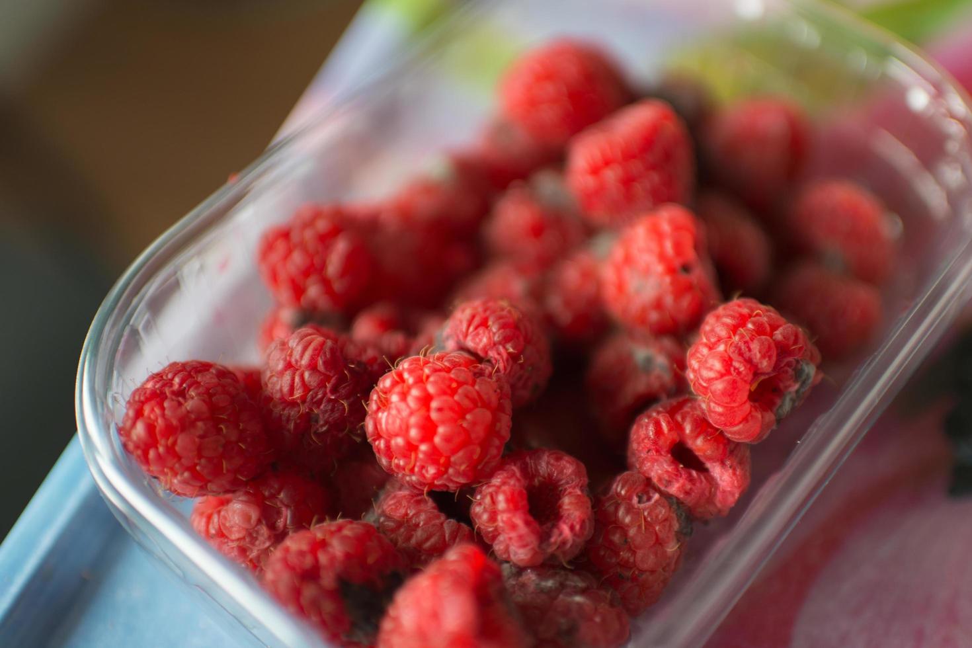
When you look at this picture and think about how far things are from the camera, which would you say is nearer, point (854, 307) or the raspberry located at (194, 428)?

The raspberry located at (194, 428).

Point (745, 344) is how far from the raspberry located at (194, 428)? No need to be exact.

About 8 centimeters.

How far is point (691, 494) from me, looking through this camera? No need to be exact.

About 18 centimeters.

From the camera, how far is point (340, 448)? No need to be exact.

About 19 centimeters.

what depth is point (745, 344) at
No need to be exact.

About 18 centimeters.

